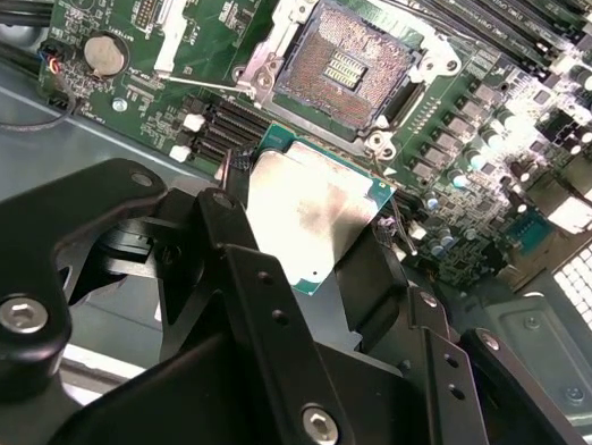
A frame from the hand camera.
Prompt: Which is at a greater distance from the camera, pixel (180, 279) or the cpu @ (309, 212)?
a) pixel (180, 279)
b) the cpu @ (309, 212)
Response: b)

Prompt: Which is at a greater distance from the camera, pixel (81, 413) or pixel (420, 317)?
a) pixel (81, 413)
b) pixel (420, 317)
Response: b)

Prompt: Which is at a greater distance from the camera, pixel (558, 181) or pixel (119, 194)?
a) pixel (558, 181)
b) pixel (119, 194)
Response: a)

